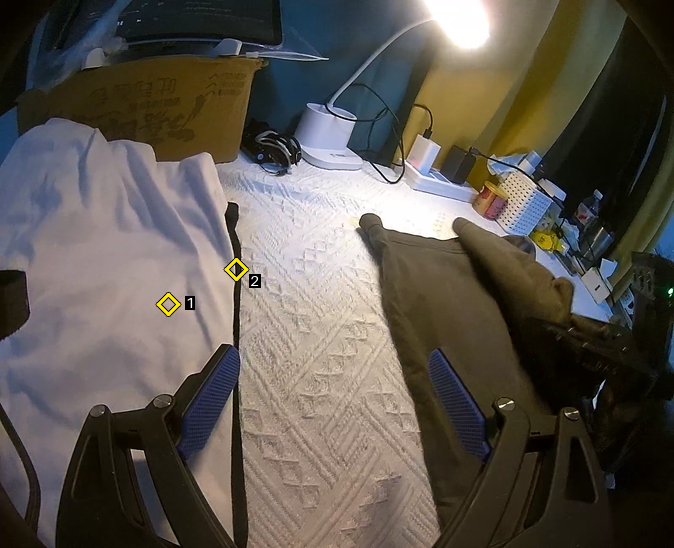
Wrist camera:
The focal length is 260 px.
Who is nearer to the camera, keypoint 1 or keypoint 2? Keypoint 1, I think.
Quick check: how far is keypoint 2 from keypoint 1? About 2.3 inches apart.
